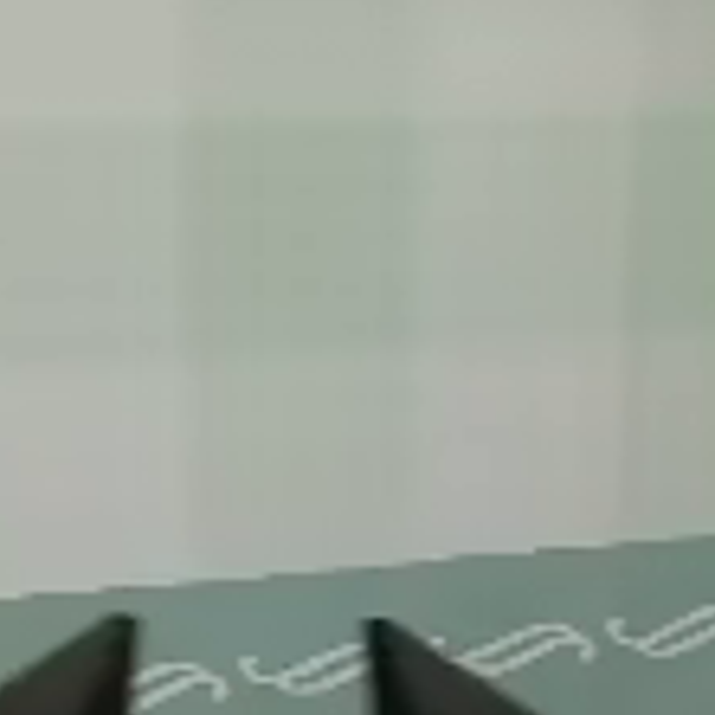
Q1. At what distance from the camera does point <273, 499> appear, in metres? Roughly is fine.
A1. 0.26m

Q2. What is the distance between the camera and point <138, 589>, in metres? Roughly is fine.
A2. 0.26m

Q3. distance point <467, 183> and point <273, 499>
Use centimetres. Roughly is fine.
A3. 6cm

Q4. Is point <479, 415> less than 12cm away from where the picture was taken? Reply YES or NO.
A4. NO

